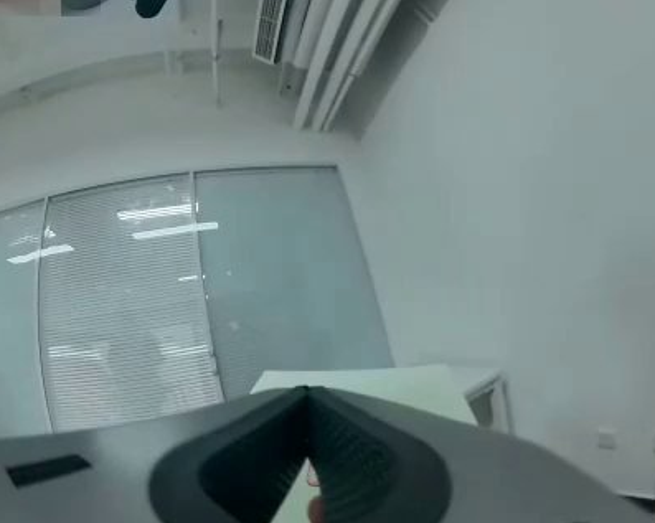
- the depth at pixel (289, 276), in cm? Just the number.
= 147.9
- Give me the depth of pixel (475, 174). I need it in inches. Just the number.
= 43.1
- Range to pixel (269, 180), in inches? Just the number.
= 64.4
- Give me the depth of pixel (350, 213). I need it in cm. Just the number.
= 176.4
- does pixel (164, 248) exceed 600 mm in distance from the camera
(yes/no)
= yes
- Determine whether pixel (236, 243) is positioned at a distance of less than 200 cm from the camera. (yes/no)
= yes
